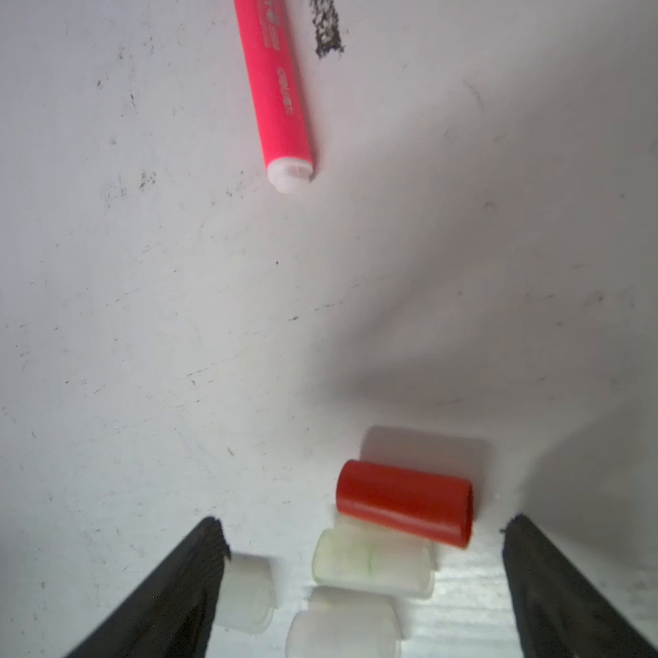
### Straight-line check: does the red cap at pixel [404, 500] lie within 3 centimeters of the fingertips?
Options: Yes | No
Yes

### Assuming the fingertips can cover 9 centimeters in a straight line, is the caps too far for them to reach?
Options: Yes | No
No

